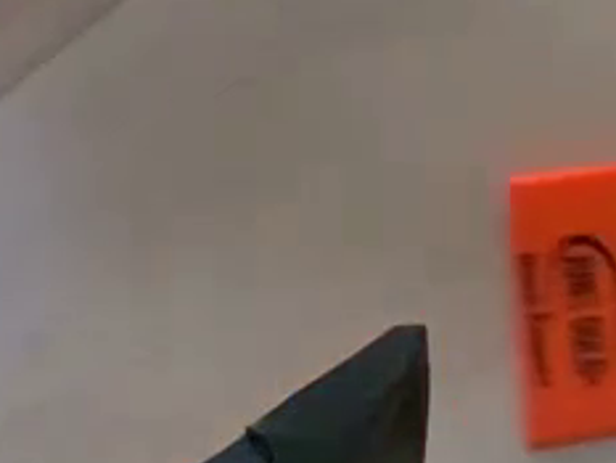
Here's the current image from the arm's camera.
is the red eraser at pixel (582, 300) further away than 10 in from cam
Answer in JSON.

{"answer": false}

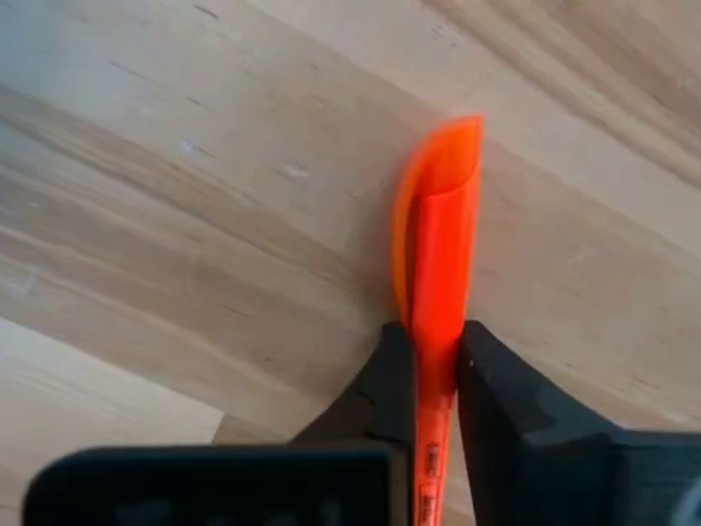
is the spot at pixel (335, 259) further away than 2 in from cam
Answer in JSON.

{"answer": true}

